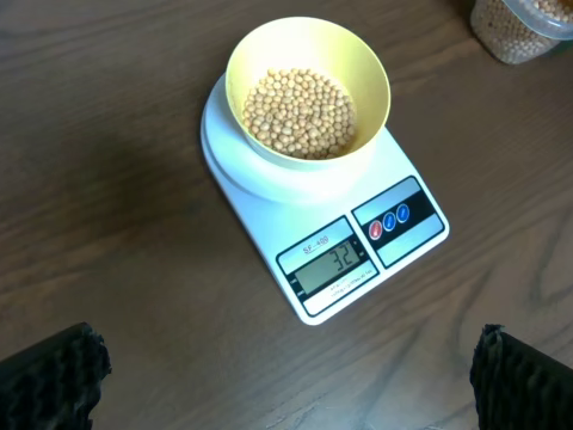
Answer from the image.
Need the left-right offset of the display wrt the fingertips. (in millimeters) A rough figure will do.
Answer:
37mm right.
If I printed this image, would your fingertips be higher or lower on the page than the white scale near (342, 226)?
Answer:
Lower.
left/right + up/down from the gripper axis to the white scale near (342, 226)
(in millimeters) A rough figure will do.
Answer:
39mm right and 74mm down.
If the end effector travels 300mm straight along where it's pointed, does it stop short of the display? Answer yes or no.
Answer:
No.
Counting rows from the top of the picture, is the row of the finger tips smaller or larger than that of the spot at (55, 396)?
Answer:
Smaller.
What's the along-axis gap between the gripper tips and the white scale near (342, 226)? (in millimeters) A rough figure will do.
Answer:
206mm.
